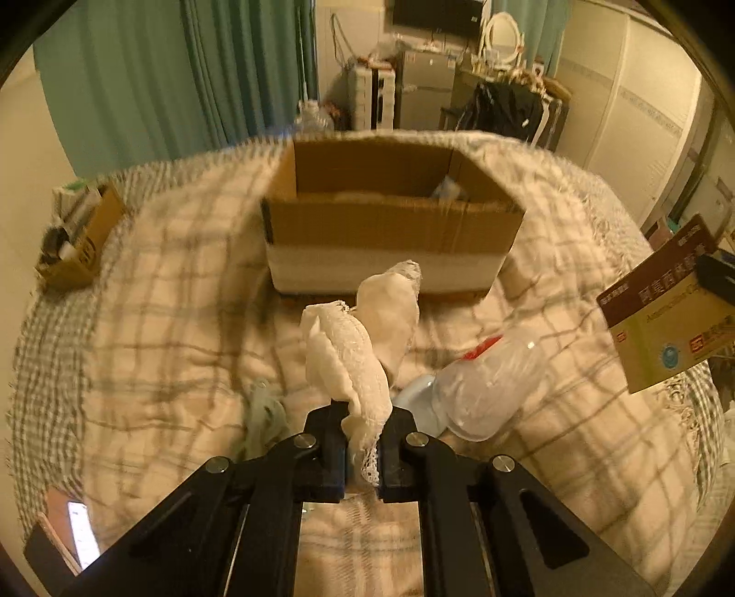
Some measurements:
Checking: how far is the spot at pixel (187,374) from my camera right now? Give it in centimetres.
22.7 cm.
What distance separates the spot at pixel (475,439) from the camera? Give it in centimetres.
18.8 cm.
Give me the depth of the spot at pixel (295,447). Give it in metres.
0.077 m.
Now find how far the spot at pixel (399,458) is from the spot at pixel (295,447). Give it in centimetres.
3.1 cm.
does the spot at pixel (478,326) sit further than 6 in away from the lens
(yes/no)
Yes.
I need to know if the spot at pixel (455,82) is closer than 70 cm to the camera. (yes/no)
No.
